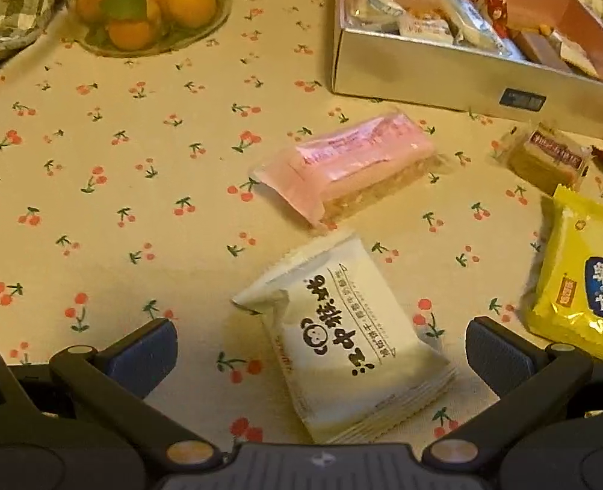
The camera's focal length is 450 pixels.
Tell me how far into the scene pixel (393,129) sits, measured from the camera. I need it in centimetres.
21.9cm.
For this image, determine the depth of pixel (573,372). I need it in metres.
About 0.079m from the camera.
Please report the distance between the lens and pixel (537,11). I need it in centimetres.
Estimated at 37.4cm.
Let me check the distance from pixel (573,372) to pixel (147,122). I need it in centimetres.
24.6cm or so.
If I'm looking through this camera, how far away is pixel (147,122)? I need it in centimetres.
Maybe 24.8cm.
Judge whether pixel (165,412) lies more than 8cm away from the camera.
Yes.
